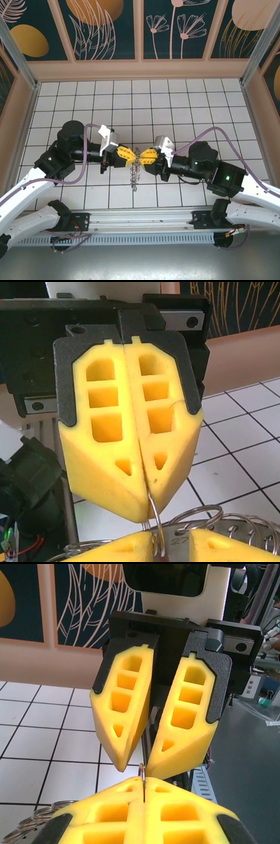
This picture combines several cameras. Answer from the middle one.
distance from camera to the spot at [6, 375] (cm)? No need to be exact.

14 cm.

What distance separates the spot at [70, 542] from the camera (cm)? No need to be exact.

46 cm.

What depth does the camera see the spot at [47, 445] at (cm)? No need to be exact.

67 cm.

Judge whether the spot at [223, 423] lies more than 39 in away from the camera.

Nope.

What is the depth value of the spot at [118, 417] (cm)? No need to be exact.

11 cm.

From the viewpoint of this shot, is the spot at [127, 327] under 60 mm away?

Nope.

